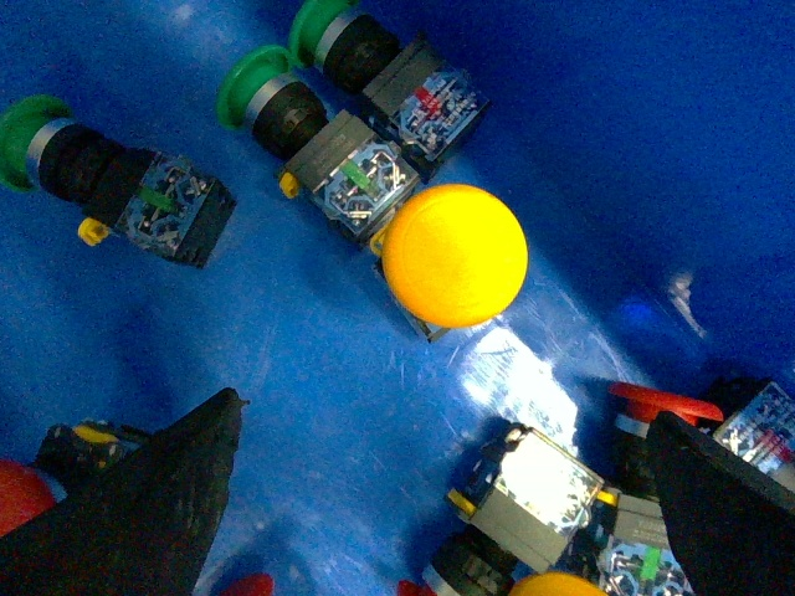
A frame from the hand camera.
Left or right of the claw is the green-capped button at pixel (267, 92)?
Left.
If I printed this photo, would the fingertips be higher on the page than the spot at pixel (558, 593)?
Yes.
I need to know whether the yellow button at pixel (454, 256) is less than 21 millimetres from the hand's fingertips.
No.
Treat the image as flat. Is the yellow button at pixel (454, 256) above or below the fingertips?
Above.
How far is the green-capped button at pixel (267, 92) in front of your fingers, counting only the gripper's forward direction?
11.7 centimetres.
